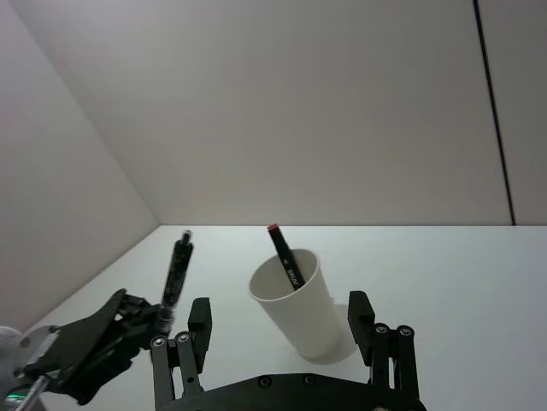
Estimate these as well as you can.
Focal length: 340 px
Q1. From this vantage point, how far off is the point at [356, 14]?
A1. 40.7 centimeters

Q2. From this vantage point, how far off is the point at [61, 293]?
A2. 88.5 centimeters

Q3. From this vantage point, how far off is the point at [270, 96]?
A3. 55.8 centimeters

